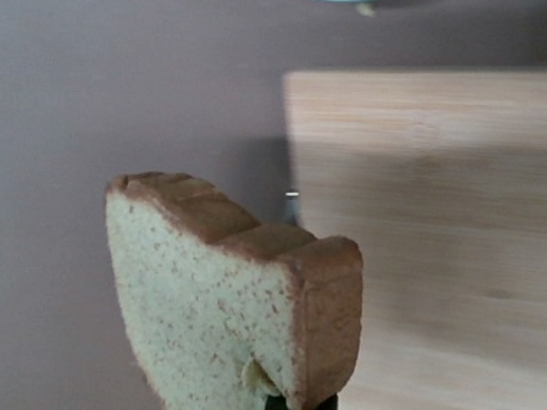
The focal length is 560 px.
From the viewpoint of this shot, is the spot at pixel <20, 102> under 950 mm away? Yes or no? Yes.
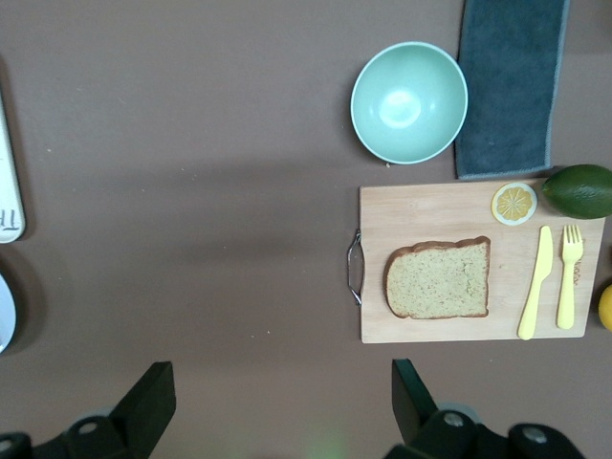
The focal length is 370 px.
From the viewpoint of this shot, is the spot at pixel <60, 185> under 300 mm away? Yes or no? No.
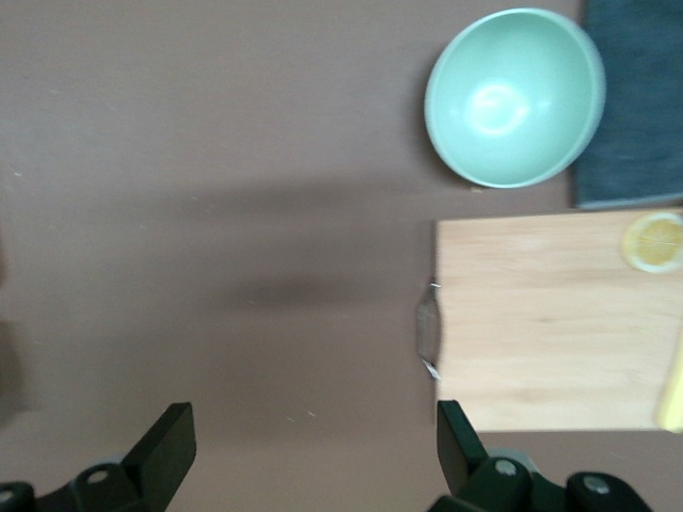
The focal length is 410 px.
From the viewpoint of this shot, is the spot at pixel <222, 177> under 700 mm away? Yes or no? Yes.
